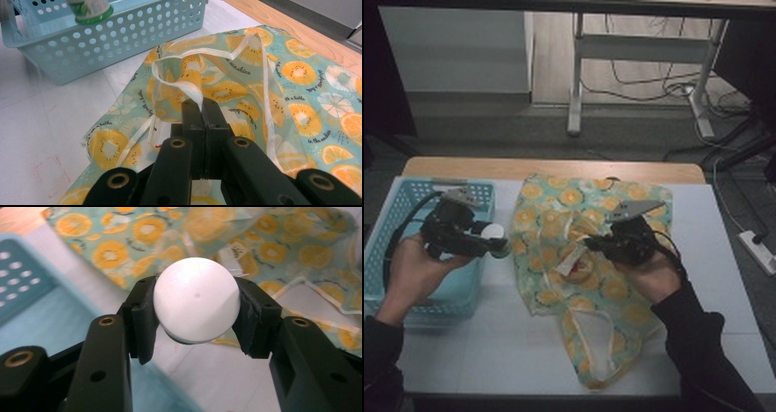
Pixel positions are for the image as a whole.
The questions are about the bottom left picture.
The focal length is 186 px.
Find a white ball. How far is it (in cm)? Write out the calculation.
Location: (197, 299)
Endpoints: (197, 257), (197, 343)
Size in pixels = 343 - 257 = 86 px
True size ≈ 3.8 cm
Depth = focal length · true size / size in pixels = 186 · 3.8 / 86 = 8.2 cm
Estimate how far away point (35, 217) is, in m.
0.309
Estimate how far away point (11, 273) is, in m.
0.203
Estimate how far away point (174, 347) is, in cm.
23.5
